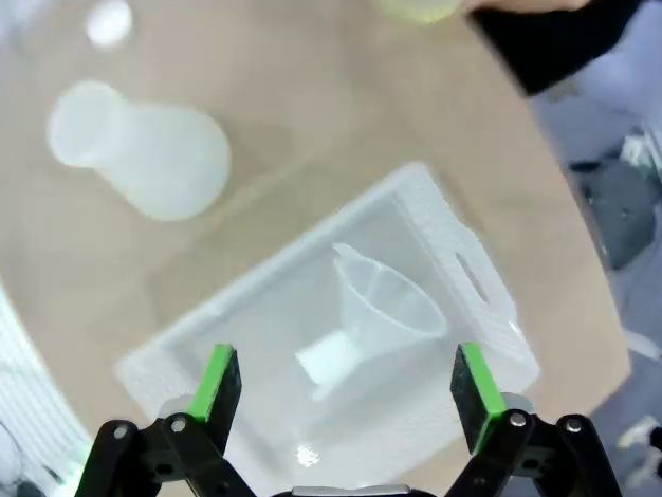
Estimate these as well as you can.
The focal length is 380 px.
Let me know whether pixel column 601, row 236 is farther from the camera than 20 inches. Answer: yes
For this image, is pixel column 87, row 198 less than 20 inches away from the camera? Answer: yes
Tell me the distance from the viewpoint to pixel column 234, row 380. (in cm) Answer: 12.8 centimetres
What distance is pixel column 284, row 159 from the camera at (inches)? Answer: 13.4 inches
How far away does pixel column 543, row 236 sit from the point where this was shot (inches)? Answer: 13.9 inches
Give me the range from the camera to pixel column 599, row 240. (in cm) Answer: 82.6 centimetres
